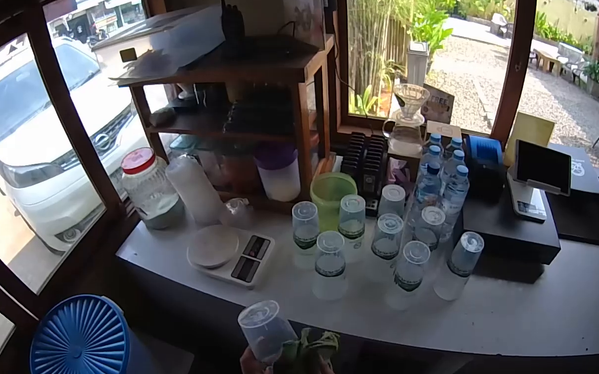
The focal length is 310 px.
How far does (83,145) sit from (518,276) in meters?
1.313

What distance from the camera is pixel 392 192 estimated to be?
71.2 cm

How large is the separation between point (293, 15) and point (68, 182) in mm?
2023

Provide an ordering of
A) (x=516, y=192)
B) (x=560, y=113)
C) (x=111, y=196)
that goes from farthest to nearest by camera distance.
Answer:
(x=560, y=113)
(x=111, y=196)
(x=516, y=192)

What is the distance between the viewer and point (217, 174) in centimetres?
99.8

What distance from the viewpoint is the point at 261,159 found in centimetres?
82.1

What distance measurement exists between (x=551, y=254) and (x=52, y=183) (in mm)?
2811

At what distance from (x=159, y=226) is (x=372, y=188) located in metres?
0.697

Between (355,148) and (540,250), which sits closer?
(540,250)

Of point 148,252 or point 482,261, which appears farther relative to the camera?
point 148,252

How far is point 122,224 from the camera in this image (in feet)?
3.019

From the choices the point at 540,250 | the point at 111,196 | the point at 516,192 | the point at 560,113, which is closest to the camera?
the point at 540,250

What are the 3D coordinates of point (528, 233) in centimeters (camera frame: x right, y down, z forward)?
(63.8, 12.5, 66.3)

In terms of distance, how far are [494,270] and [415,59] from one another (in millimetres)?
3873

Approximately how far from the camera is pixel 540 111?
12.525ft

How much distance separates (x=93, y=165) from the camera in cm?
78.5

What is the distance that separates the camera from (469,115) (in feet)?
11.986

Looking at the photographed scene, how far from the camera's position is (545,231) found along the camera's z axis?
0.663 metres

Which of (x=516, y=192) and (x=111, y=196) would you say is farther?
(x=111, y=196)

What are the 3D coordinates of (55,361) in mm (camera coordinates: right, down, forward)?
(-611, 438, 482)

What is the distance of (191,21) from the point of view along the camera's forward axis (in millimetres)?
807

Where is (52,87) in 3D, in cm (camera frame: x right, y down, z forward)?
(-65.8, -27.0, 58.3)

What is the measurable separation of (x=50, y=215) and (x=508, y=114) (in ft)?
9.412
